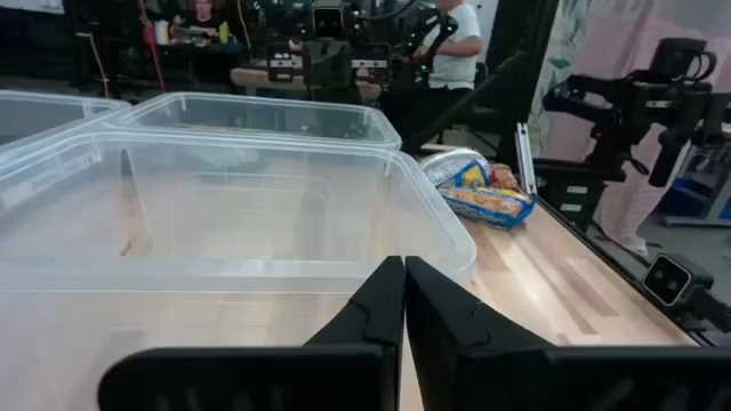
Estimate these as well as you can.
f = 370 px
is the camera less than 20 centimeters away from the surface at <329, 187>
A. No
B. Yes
A. No
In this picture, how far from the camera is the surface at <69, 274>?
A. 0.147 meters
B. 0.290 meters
A. 0.147 meters
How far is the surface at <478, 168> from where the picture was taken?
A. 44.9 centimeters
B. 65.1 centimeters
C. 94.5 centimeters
B. 65.1 centimeters
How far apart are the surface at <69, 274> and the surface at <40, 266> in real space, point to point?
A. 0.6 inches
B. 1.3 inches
A. 0.6 inches
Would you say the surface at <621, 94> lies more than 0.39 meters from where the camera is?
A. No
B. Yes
B. Yes
